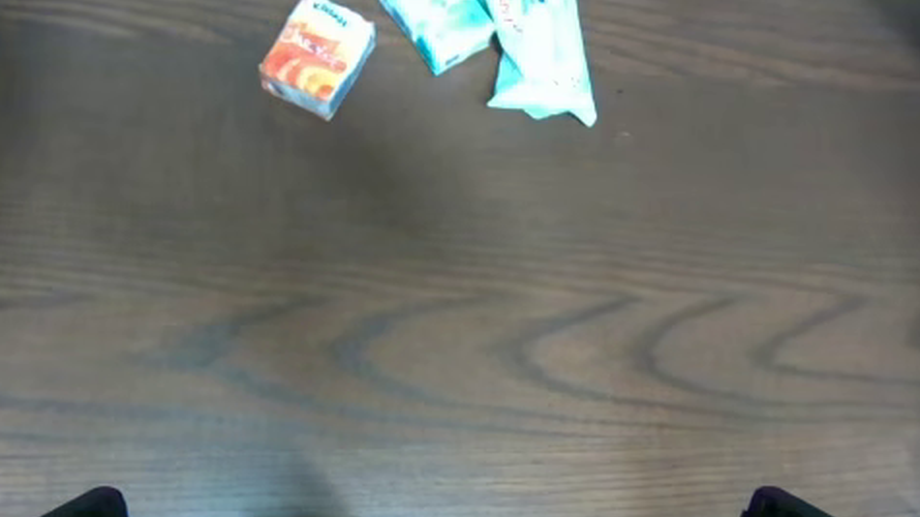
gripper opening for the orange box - 5.6 centimetres.
